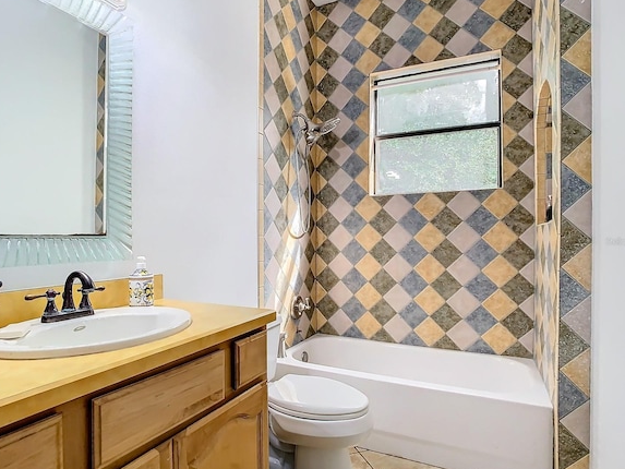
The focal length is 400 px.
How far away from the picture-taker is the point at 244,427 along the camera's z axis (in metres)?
1.09

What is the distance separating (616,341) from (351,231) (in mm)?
1641

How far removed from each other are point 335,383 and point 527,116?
1.90m

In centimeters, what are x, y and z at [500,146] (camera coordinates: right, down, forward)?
(115, -54, 255)

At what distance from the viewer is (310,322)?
2.93 metres

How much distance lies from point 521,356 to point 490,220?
828 mm

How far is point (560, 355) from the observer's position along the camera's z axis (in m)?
1.69

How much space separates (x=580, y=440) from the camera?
5.43 feet

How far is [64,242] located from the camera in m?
1.21

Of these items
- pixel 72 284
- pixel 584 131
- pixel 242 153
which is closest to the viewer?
pixel 72 284

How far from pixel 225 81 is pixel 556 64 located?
4.81ft

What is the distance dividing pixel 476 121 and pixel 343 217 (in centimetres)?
106

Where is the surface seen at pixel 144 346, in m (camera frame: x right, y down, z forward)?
(-0.35, 0.23, 0.82)

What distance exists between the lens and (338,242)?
2905 millimetres

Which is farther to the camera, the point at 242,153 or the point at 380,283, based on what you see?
the point at 380,283

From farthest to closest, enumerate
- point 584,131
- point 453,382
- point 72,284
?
point 453,382, point 584,131, point 72,284

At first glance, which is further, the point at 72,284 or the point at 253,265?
the point at 253,265

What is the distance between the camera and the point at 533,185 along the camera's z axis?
242cm

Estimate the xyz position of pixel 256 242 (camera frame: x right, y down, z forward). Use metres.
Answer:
(-0.31, 0.05, 2.22)

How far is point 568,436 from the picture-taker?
5.49 ft

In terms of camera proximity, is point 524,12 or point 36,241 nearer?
point 36,241

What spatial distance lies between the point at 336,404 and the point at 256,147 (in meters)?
1.37

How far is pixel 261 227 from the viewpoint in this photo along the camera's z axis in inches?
88.7
